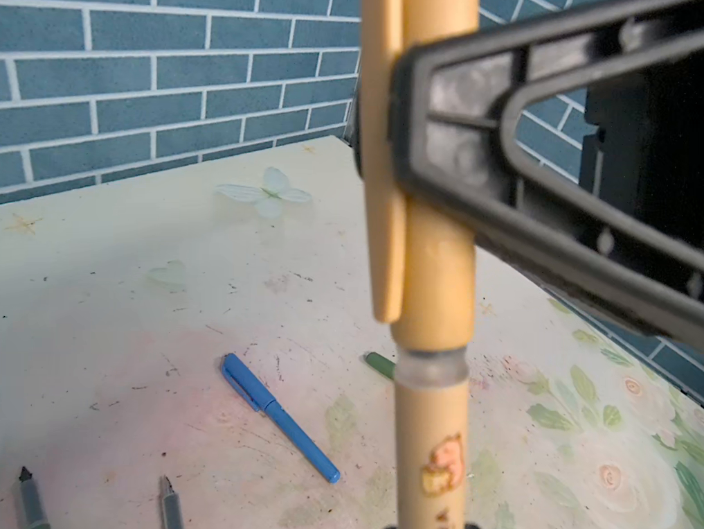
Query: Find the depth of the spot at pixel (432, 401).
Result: 7 cm.
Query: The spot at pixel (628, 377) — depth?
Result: I'd say 53 cm.
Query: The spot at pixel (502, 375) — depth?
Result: Maybe 48 cm.
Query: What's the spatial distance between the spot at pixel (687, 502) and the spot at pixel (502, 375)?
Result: roughly 22 cm
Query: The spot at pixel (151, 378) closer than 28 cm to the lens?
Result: nope
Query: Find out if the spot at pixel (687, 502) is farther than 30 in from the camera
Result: nope
